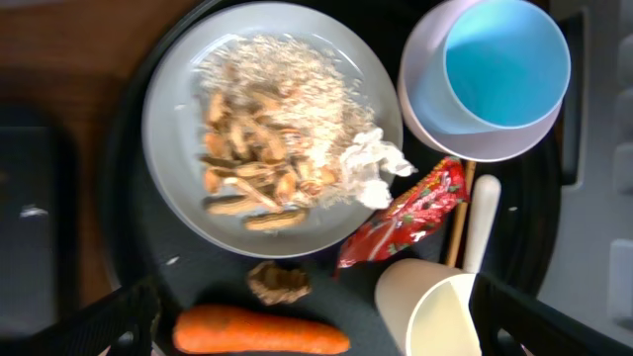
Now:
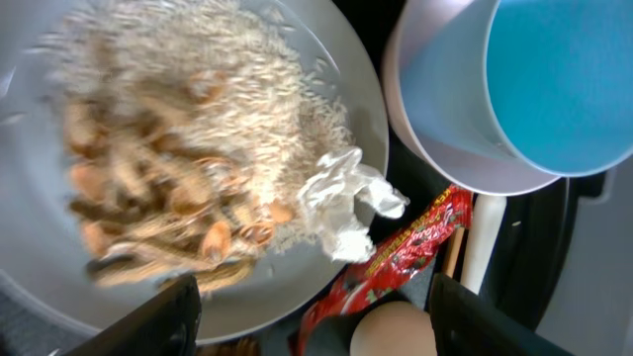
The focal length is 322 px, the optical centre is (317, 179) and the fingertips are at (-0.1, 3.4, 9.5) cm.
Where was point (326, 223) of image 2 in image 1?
[358, 179]
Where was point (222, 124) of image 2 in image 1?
[295, 111]
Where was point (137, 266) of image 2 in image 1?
[234, 202]
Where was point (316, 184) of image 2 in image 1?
[353, 154]
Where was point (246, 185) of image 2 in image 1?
[307, 151]
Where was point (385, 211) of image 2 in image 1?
[398, 171]
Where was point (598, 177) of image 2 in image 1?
[574, 169]
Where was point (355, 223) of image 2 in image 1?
[378, 177]
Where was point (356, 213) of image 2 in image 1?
[379, 174]
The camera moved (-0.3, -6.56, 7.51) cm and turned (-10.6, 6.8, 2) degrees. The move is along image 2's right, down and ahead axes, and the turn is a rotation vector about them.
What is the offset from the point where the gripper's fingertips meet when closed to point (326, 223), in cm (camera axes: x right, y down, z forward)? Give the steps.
In image 1: (358, 179)
Lens distortion: small
With the camera's turn undone = (358, 179) rotated by (10.6, -6.8, -2) degrees = (319, 118)
Parallax in y = 118 - 223 = -105 px
Pixels from centre = 118 - 179 = -61 px
Depth = (focal length * move down - pixels from centre * move ahead) / parallax = (322 * (-6.56) - (-61) * 7.51) / (-105) = (-2112.32 - (-458.11)) / (-105) = -1654.21 / (-105) = 15.8 cm
Right of the camera = (x - centre x) * depth / focal length = (326 - 317) * 15.8 / 322 = 0.4 cm
Down from the camera = (y - centre y) * depth / focal length = (223 - 179) * 15.8 / 322 = 2.2 cm
From the fingertips = (right, down, depth) - fingertips = (0.4, 2.2, 15.8) - (-0.1, 3.4, 9.5) = (0.5, -1.2, 6.3) cm
Is that point where the fingertips would close? no
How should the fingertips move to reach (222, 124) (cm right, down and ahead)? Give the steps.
In image 1: (295, 111)
Lens distortion: small
With the camera's turn undone = (295, 111) rotated by (10.6, -6.8, -2) degrees = (250, 45)
Parallax in y = 45 - 124 = -79 px
Pixels from centre = 45 - 179 = -134 px
Depth = (focal length * move down - pixels from centre * move ahead) / parallax = (322 * (-6.56) - (-134) * 7.51) / (-79) = (-2112.32 - (-1006.34)) / (-79) = -1105.98 / (-79) = 14.0 cm
Right of the camera = (x - centre x) * depth / focal length = (222 - 317) * 14.0 / 322 = -4.1 cm
Down from the camera = (y - centre y) * depth / focal length = (124 - 179) * 14.0 / 322 = -2.4 cm
From the fingertips = (right, down, depth) - fingertips = (-4.1, -2.4, 14.0) - (-0.1, 3.4, 9.5) = (-4.0, -5.8, 4.5) cm
Is that point where the fingertips would close? no
